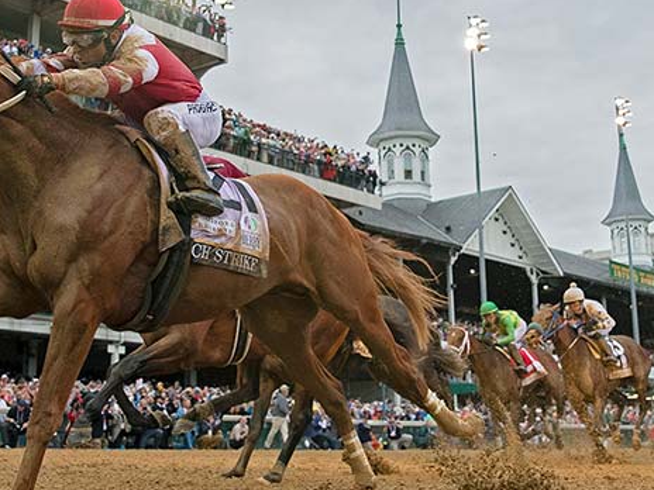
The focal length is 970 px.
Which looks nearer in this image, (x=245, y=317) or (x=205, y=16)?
(x=245, y=317)

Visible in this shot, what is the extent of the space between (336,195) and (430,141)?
1134 inches

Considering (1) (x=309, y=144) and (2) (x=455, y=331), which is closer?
(2) (x=455, y=331)

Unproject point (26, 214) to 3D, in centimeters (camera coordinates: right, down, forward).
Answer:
(-176, -17, 553)

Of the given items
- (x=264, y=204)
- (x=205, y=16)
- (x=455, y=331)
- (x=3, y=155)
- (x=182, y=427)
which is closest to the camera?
(x=3, y=155)

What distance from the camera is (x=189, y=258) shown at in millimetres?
5957

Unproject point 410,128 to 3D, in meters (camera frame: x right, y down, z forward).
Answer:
(5.35, -7.49, 62.65)

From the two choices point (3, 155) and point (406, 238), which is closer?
point (3, 155)

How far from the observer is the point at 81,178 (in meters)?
5.57

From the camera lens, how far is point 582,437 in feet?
83.6

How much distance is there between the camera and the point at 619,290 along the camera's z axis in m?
52.4

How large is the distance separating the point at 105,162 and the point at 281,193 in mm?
1673

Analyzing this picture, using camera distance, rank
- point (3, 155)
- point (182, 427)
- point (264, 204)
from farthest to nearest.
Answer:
point (182, 427), point (264, 204), point (3, 155)

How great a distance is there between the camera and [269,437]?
68.6 feet

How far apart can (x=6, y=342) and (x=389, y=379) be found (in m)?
26.0

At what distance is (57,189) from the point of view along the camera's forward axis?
550cm

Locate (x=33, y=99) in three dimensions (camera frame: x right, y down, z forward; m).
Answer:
(-1.78, -0.88, 5.71)

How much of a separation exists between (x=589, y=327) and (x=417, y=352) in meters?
3.28

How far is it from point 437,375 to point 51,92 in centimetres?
1094

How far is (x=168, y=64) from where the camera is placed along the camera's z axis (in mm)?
6237

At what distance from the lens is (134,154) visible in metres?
5.96

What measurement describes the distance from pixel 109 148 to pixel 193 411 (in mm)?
5616

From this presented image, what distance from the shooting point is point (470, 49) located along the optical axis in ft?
104
